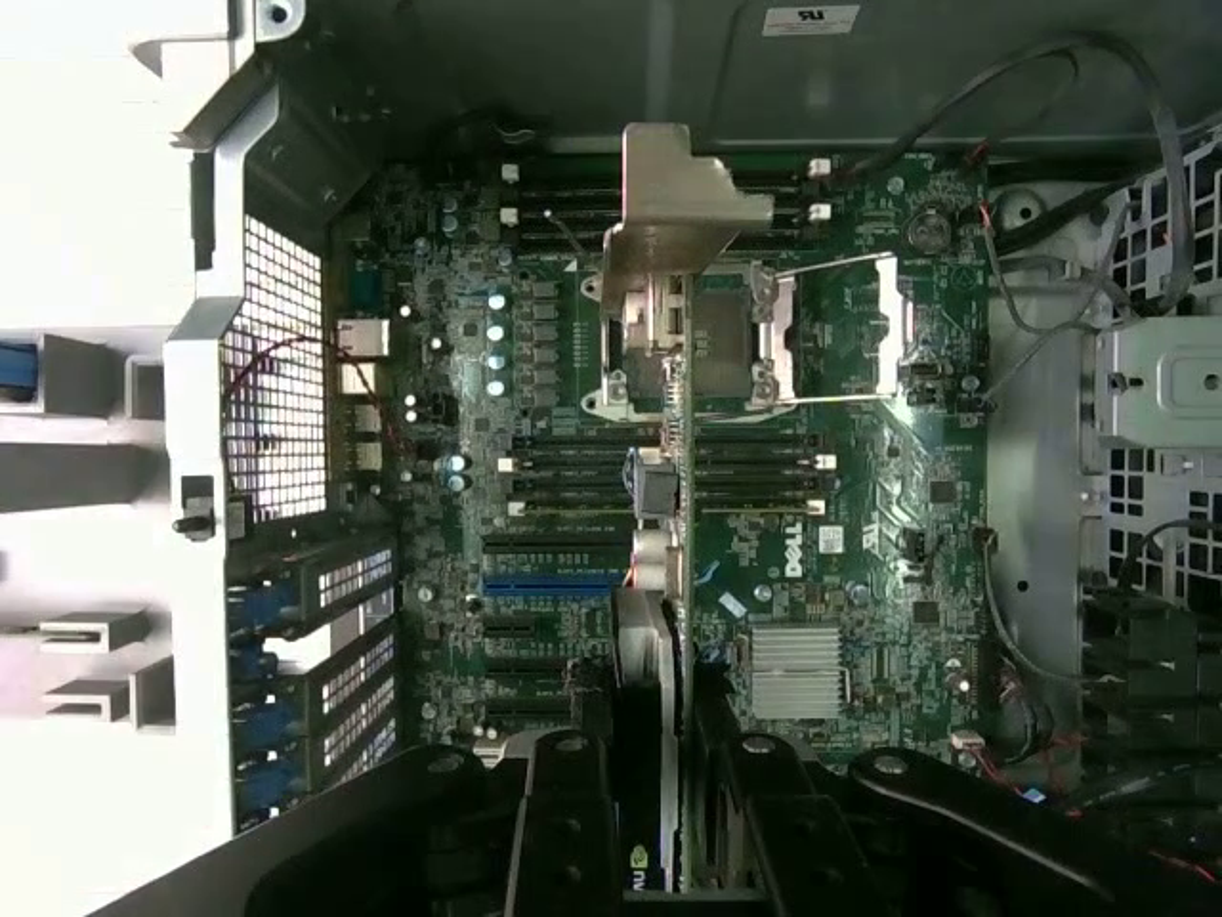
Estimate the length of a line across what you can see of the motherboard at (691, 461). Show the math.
Physical size ≈ 29.9 cm
Edges: (346, 464), (983, 459)
Size in pixels = √((983 − 346)² + (464 − 459)²) = 637 px
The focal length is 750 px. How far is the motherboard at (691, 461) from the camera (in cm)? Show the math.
Distance from the camera = focal length × physical size ÷ size in pixels = 750 × 29.9 ÷ 637 = 35.2 cm
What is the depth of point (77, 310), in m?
0.391
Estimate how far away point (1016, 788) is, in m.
0.353
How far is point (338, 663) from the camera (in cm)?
29.1
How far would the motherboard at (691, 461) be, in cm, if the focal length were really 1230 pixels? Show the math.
Distance from the camera = focal length × physical size ÷ size in pixels = 1230 × 29.9 ÷ 637 = 57.7 cm
